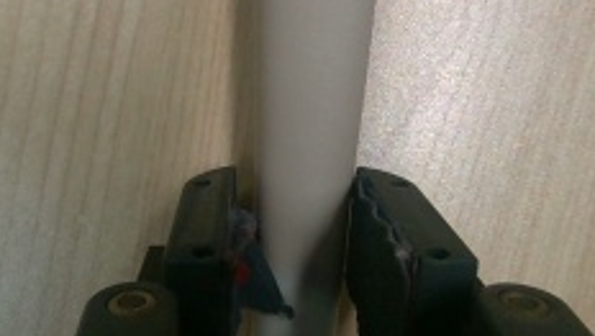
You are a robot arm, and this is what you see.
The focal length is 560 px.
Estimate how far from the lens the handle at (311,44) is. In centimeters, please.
8.4 cm
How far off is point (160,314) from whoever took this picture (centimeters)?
6.6 cm
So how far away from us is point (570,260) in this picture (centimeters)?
12.0 cm
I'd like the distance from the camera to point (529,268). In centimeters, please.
11.9 cm
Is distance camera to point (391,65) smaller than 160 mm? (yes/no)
yes
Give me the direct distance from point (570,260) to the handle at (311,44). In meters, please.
0.075 m
